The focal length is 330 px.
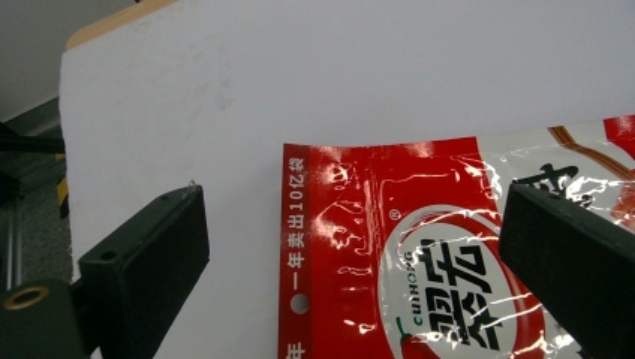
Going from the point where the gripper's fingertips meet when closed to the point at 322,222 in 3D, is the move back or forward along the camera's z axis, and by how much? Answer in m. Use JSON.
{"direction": "forward", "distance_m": 0.042}

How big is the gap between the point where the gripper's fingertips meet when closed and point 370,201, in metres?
0.050

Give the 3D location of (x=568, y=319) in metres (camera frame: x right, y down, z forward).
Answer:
(0.057, 0.032, 0.072)

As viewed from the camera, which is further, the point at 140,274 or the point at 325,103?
the point at 325,103

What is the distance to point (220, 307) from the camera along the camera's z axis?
0.521ft

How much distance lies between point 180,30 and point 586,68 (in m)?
0.319

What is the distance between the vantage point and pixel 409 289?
0.138m

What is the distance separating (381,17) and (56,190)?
136.3 cm

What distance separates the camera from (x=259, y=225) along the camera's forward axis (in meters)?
0.179

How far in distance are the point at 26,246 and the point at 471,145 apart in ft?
4.610

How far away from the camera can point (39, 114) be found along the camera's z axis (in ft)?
4.180

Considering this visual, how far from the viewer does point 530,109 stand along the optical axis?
0.185 metres

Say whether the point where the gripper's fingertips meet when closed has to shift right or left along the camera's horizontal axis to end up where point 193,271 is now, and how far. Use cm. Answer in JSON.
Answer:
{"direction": "left", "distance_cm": 4.3}

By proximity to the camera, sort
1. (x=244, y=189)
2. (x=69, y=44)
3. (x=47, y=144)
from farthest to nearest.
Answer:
(x=47, y=144) > (x=69, y=44) > (x=244, y=189)

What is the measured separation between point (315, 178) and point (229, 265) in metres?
0.064

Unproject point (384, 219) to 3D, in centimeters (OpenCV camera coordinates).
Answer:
(3.2, 1.9, 15.5)

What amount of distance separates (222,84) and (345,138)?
113 mm

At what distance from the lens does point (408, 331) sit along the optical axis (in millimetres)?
131

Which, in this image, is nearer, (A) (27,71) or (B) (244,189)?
(B) (244,189)

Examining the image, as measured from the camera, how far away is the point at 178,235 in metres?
0.079

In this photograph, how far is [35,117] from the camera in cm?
127.1

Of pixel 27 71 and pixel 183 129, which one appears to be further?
pixel 27 71

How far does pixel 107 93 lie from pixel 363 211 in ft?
0.807

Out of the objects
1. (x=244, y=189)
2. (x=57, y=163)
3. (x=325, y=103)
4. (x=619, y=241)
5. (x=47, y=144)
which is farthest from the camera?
(x=57, y=163)

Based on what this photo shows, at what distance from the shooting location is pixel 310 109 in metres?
0.218

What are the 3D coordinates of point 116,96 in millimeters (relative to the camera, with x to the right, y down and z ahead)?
(-166, -68, 267)

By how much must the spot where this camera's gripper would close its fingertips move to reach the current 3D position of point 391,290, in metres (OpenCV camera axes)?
(0.022, 0.041, 0.026)
